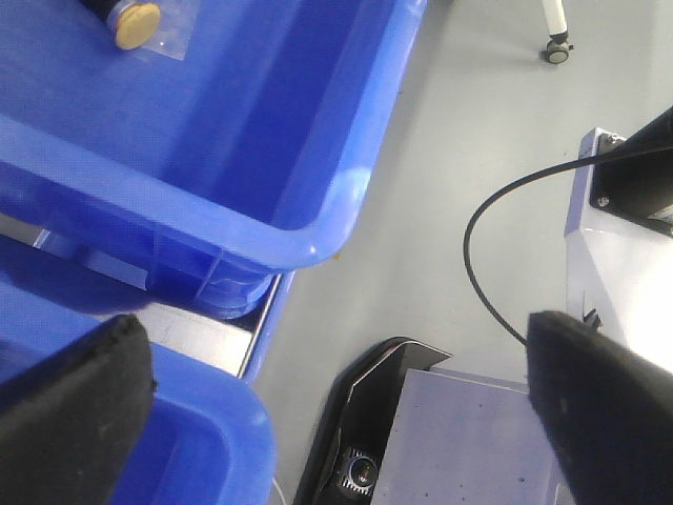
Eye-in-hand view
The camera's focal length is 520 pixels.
tool tip to the yellow button at (138, 24):
12.5 inches.
